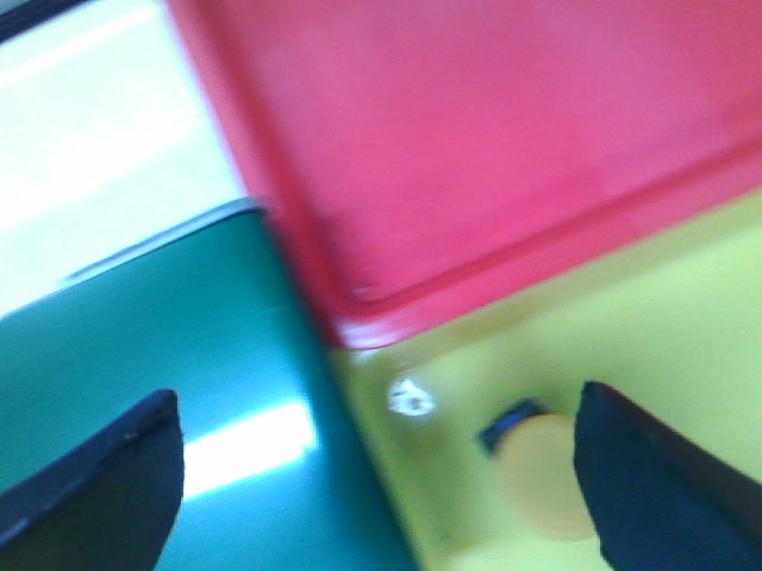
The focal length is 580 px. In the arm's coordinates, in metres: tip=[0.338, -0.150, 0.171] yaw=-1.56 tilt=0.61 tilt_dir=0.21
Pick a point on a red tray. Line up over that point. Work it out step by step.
Red tray: at (443, 154)
Going straight down, the gripper lands at: (438, 421)
Offset right in the image: about 0.007 m
Offset up in the image: about 0.127 m
Image right, in the arm's axes = (cos(yaw), sin(yaw)) = (cos(-1.56), sin(-1.56)) = (0.011, -1.000)
Image up, in the arm's axes = (-sin(yaw), cos(yaw)) = (1.000, 0.011)
Move = offset right * image right + offset up * image up = 0.007 * (0.011, -1.000) + 0.127 * (1.000, 0.011) = (0.127, -0.006) m
Target = tip + move = (0.338, -0.150) + (0.127, -0.006) = (0.465, -0.156) m
Length of the move = sqrt(0.127^2 + (-0.006)^2) = 0.127 m
Lined up to begin with (within 0.02 m)? 0.127 >= 0.02, so no
